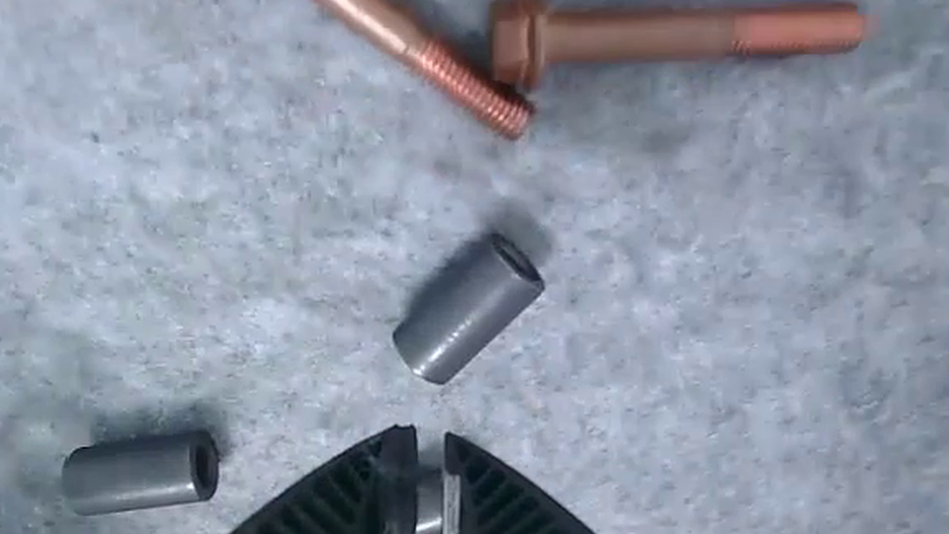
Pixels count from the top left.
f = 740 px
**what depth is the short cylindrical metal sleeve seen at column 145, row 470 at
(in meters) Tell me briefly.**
I'd say 0.186 metres.

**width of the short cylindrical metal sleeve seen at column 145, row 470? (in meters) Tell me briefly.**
About 0.018 metres.

